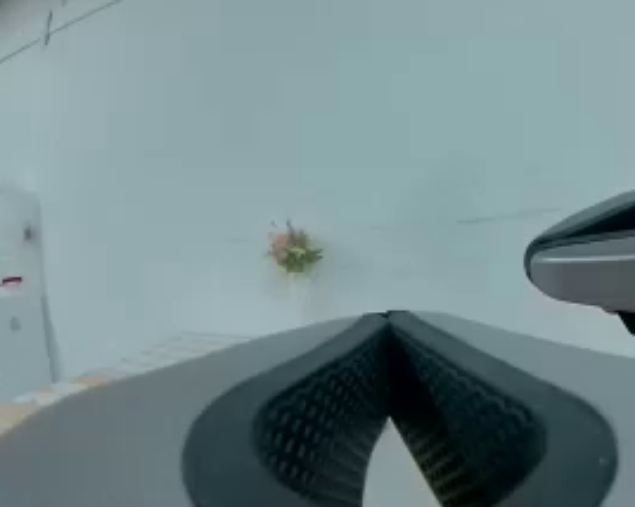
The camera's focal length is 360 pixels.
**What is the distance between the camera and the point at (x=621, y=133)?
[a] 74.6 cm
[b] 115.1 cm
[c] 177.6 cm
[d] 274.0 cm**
[a]

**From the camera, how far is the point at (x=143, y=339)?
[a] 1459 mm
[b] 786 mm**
[a]

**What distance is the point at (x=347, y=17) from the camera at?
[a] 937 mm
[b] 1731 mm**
[a]

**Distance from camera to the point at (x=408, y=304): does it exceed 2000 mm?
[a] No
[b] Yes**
[a]

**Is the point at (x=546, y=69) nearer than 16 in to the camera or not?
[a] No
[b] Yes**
[a]

